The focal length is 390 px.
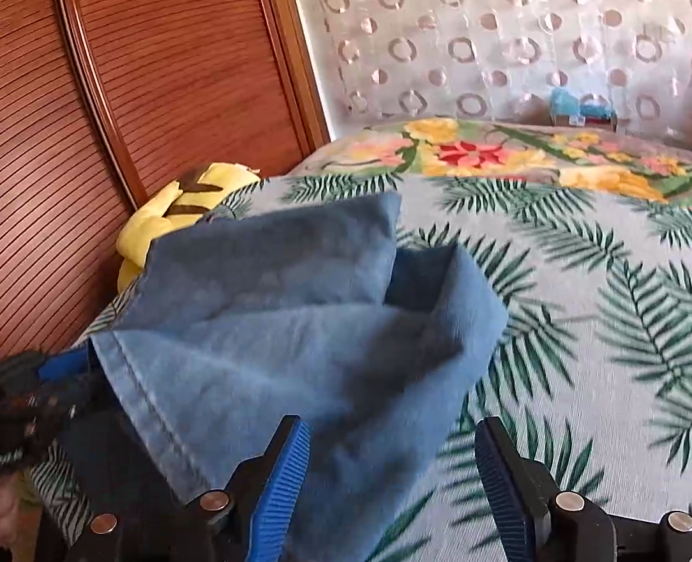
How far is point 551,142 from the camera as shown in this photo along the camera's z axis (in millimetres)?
1181

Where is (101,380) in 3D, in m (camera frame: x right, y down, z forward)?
(-0.144, 0.053, 0.201)

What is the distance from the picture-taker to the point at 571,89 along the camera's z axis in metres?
1.659

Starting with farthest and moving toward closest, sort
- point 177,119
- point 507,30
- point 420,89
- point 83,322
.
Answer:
point 420,89 > point 507,30 > point 177,119 > point 83,322

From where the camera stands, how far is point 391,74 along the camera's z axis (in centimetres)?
207.1

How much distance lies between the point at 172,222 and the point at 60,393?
0.593 metres

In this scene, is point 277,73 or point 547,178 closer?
point 547,178

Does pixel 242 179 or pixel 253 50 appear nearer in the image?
pixel 242 179

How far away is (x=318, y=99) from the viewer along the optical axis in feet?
7.403

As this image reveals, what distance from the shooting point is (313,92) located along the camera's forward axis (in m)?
2.192

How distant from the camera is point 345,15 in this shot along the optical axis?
1933 mm

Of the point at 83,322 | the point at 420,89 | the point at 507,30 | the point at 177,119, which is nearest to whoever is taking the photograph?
the point at 83,322

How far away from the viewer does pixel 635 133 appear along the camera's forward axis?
154.2 cm

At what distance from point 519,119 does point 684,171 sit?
1106 millimetres

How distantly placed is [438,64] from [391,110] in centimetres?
40.5

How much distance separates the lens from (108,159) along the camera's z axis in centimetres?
78.2

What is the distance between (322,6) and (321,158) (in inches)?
52.44

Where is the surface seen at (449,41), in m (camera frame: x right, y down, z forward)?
(0.493, -1.267, 1.810)

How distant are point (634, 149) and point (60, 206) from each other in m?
1.625

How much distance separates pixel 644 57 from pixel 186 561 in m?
2.228

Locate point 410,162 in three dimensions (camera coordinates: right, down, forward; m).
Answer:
(0.186, -0.357, 1.170)

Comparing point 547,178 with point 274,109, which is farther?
point 274,109

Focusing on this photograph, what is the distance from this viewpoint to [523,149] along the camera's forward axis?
115.8 cm
